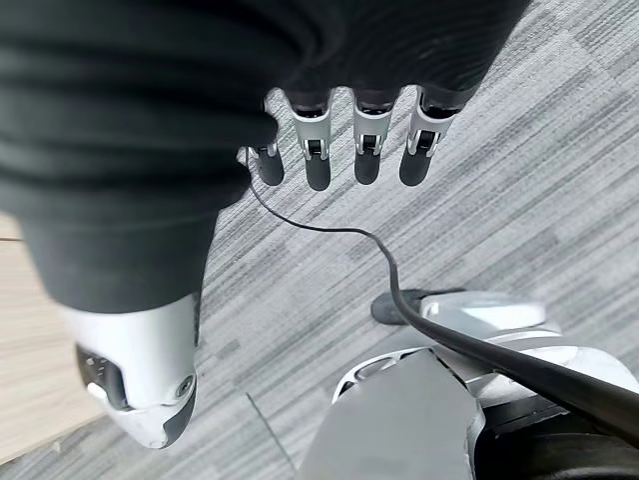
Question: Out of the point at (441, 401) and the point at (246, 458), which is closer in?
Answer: the point at (441, 401)

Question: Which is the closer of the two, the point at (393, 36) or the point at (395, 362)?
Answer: the point at (393, 36)

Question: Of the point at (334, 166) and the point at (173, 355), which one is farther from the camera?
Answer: the point at (334, 166)

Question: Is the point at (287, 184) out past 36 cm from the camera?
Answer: yes

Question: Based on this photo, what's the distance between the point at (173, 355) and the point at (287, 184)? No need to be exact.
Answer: around 61 cm

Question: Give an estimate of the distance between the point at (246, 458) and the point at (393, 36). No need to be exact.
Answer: around 82 cm

